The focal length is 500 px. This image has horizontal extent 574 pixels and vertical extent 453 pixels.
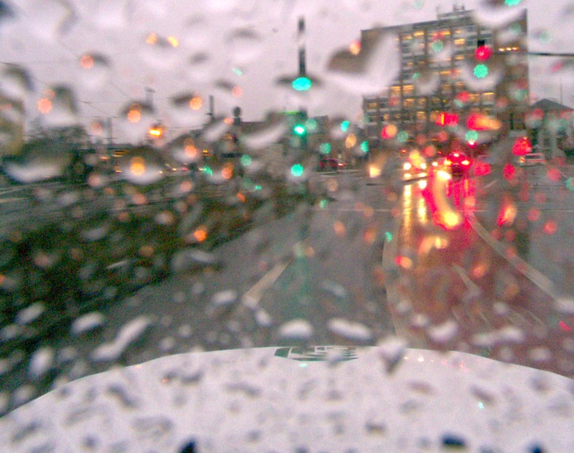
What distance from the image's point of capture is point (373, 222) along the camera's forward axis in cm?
2818

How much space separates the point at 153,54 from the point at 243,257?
18.1 metres

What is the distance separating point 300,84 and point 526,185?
182 feet

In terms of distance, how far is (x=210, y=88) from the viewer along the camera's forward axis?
78.0 feet

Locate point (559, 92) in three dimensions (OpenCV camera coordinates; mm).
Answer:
(29590, -14211, 51216)

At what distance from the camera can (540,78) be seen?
5161 centimetres

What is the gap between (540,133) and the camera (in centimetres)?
6247

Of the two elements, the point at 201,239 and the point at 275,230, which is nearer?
the point at 201,239

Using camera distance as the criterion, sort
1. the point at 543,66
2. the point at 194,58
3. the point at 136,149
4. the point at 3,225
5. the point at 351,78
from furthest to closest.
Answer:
the point at 543,66 → the point at 351,78 → the point at 194,58 → the point at 136,149 → the point at 3,225

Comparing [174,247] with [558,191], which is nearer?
[174,247]

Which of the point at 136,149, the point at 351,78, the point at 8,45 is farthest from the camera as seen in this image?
the point at 351,78

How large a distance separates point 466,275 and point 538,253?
2.13 metres

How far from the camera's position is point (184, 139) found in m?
24.1

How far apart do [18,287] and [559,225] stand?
57606 mm

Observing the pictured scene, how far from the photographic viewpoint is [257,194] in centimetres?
1571

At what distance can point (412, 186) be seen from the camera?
27.6 m

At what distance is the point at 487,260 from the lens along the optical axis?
7.54 m

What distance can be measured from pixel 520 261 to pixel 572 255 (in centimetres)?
120

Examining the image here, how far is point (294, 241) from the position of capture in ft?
30.2

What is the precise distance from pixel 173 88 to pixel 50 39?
1935 cm

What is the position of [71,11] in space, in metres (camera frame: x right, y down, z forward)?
(-2.25, -2.22, 5.06)

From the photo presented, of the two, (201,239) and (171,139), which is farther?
(171,139)

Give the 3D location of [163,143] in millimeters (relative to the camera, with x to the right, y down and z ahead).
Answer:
(-5886, -3965, 23975)
